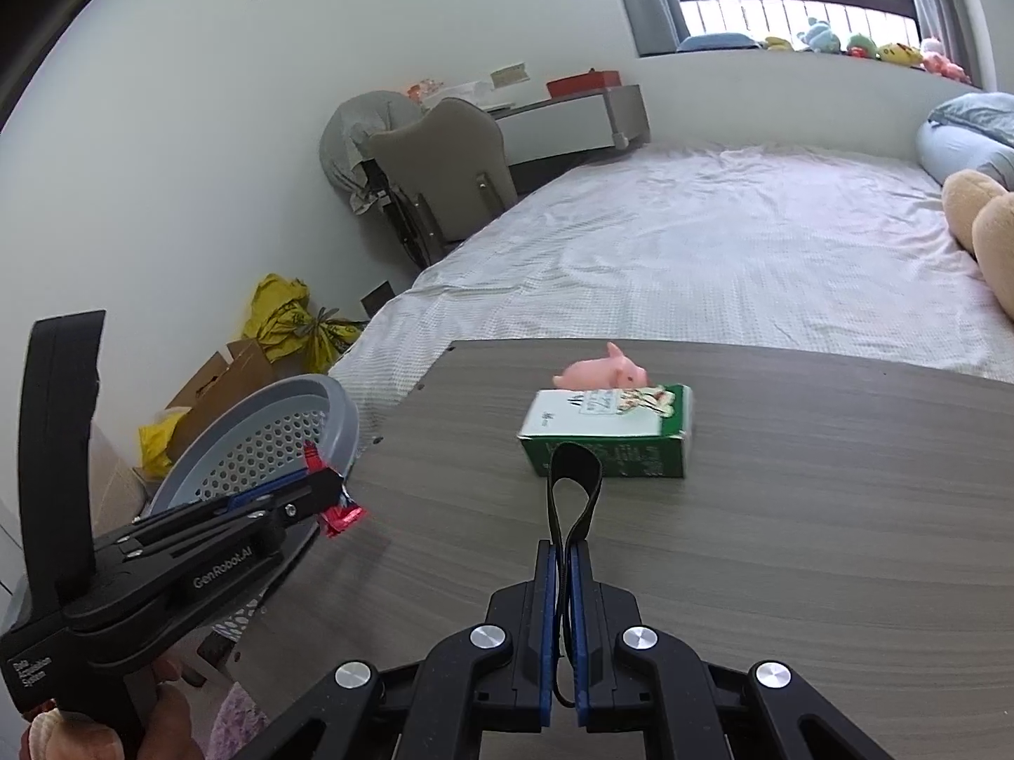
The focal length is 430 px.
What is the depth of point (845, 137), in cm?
99.2
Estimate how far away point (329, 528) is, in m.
0.197
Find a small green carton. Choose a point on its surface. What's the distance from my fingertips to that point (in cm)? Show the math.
Where the fingertips would meet: at (565, 564), depth: about 12.9 cm
Small green carton: at (637, 432), depth: about 18.9 cm
Ahead = object depth - fingertip depth = 18.9 - 12.9 = 6.0 cm
Right of the fingertips: about 3.2 cm
Down from the fingertips: about -4.2 cm
Total distance = sqrt(ahead^2 + right^2 + down^2) = sqrt(6.0^2 + 3.2^2 + (-4.2)^2) = 8.0 cm
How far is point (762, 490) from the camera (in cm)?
18.3
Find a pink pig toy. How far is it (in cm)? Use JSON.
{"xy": [614, 372], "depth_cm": 22.6}
